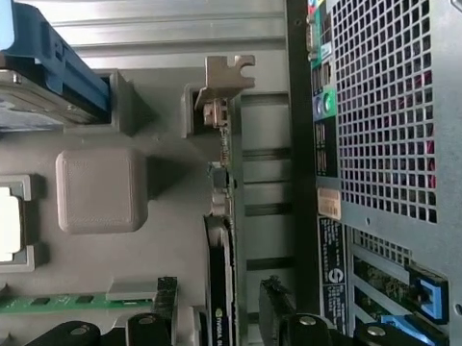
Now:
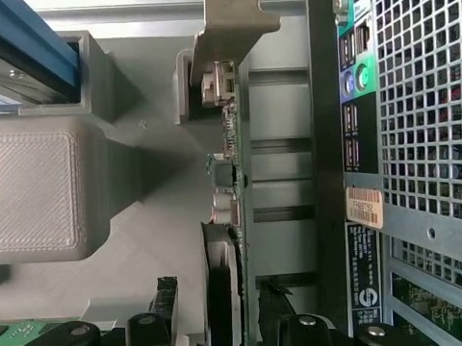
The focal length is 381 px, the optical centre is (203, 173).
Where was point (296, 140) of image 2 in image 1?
[280, 150]
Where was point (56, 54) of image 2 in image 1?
[96, 89]
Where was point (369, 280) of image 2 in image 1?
[336, 261]
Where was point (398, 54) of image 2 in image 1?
[352, 88]
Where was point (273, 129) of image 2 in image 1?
[262, 140]
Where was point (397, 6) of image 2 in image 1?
[350, 53]
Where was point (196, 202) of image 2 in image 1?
[198, 198]
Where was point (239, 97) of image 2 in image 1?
[231, 123]
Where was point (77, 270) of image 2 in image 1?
[103, 254]
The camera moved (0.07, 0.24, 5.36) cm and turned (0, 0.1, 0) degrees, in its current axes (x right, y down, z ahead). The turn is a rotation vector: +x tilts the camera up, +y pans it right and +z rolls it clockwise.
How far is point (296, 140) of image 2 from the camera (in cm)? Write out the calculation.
Same point in image 1: (280, 150)
Lens distortion: small
Without the rotation = (280, 150) rotated by (0, -0.1, 0) degrees = (279, 150)
Disparity in x = 279 − 296 = -17 px
Pixels from centre = 279 − 203 = 76 px
Depth = (focal length × move right − pixels from centre × move ahead) ÷ disparity = (381 × 0.07 − 76 × 5.36) ÷ (-17) = (26.67 − 407.36) ÷ (-17) = -380.69 ÷ (-17) = 22.4 cm
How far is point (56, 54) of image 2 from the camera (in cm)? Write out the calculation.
Same point in image 1: (96, 89)
Lens distortion: small
Without the rotation = (96, 89) rotated by (0, -0.1, 0) degrees = (95, 89)
Disparity in x = 95 − 56 = 39 px
Pixels from centre = 95 − 203 = -108 px
Depth = (focal length × move right − pixels from centre × move ahead) ÷ disparity = (381 × 0.07 − (-108) × 5.36) ÷ 39 = (26.67 − (-578.88)) ÷ 39 = 605.55 ÷ 39 = 15.5 cm
